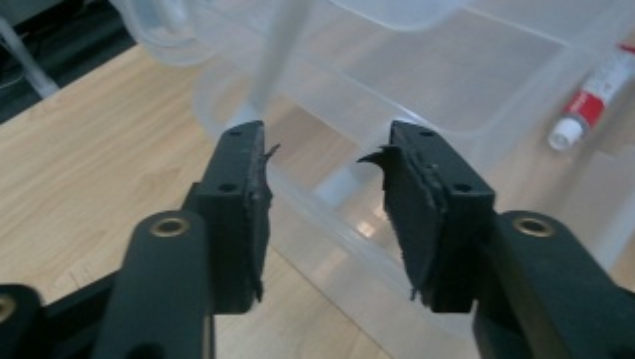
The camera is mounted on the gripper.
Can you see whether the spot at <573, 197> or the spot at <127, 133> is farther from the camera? The spot at <127, 133>.
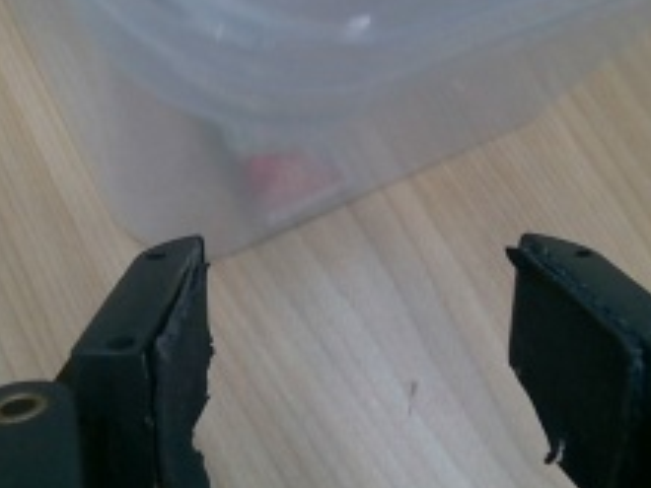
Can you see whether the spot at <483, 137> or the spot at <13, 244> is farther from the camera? The spot at <483, 137>.
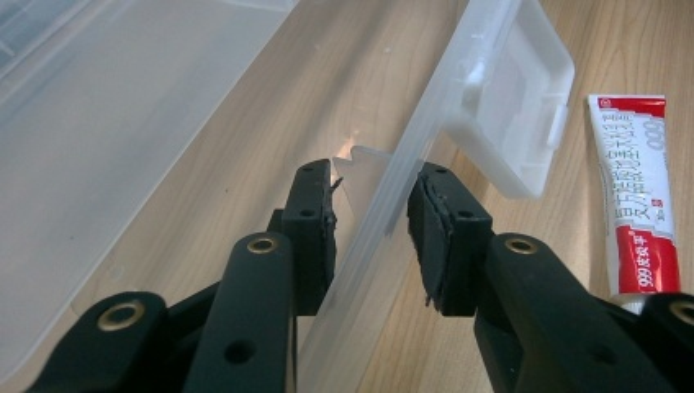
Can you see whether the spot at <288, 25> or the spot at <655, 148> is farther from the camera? The spot at <288, 25>.
